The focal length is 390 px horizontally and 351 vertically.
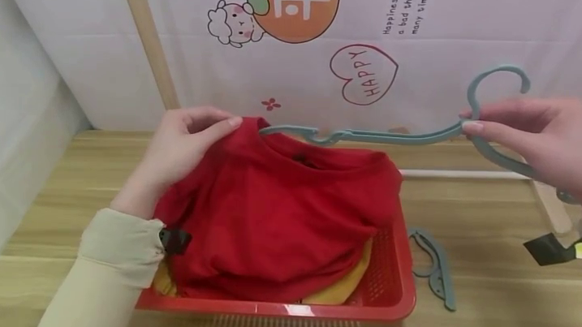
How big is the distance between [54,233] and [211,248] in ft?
1.036

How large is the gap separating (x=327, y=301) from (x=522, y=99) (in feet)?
1.100

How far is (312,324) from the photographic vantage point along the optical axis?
20.45 inches

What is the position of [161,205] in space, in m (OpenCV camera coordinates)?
(-0.180, 0.066, 0.532)

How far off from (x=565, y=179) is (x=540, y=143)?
0.134 ft

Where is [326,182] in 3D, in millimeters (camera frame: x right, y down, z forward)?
(43, 26, 473)

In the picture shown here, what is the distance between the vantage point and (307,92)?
26.78 inches

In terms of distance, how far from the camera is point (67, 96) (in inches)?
27.92

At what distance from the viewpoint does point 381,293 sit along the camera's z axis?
1.639 ft

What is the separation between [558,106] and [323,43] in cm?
34.3

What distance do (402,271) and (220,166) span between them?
255 mm

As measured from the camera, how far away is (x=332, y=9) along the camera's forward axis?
1.807 ft

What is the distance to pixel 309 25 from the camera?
0.572 metres

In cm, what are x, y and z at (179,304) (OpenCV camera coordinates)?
(-13.2, 18.5, 46.1)

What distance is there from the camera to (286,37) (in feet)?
1.932

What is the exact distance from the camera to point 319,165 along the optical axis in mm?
475

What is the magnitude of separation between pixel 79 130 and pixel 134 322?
47.6cm

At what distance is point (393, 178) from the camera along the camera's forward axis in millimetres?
479
